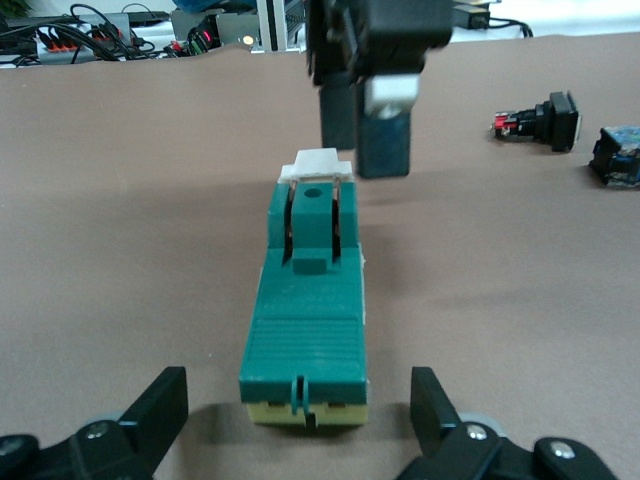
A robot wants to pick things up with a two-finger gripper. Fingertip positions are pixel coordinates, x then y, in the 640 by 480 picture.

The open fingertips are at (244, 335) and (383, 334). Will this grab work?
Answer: Yes

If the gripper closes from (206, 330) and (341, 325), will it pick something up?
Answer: No

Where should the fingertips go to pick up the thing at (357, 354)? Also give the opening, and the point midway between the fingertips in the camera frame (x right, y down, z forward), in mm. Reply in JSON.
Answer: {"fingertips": [[247, 275], [383, 272]], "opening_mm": 65, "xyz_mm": [-4, 14, 184]}

